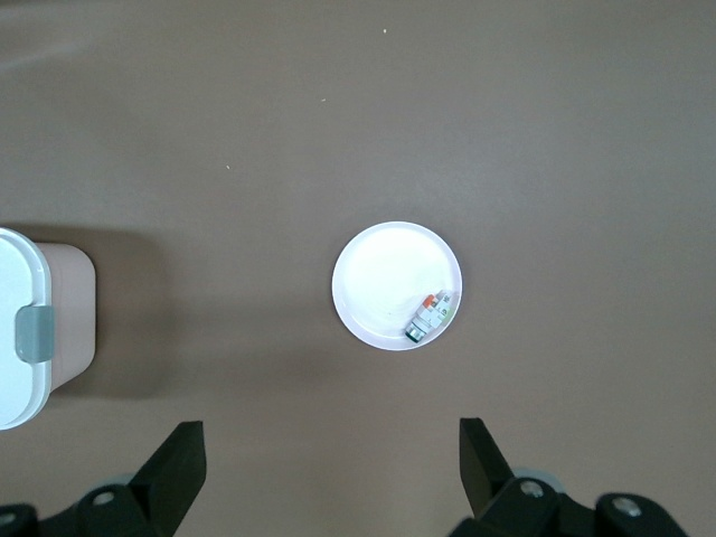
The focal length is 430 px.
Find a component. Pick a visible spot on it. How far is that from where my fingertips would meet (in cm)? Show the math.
Where the fingertips would meet: pixel (332, 427), depth ≈ 16.4 cm
Component: pixel (430, 316), depth ≈ 61.4 cm
Forward = object depth - fingertip depth = 61.4 - 16.4 = 45.0 cm
Right of the fingertips ≈ 10.9 cm
Down from the fingertips ≈ 0.5 cm
Distance = √(forward² + right² + down²) = √(45.0² + 10.9² + 0.5²) = 46.3 cm
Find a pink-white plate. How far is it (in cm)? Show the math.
Pixel: (386, 281)
Edges: (351, 332), (442, 241)
Apparent span = √((442 - 351)² + (332 - 241)²) = 129 px
True span ≈ 18.4 cm
Depth = focal length · true span / apparent span = 430 · 18.4 / 129 = 61.3 cm
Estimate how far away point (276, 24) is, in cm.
60.8
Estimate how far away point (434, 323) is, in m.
0.61
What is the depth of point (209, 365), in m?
0.65
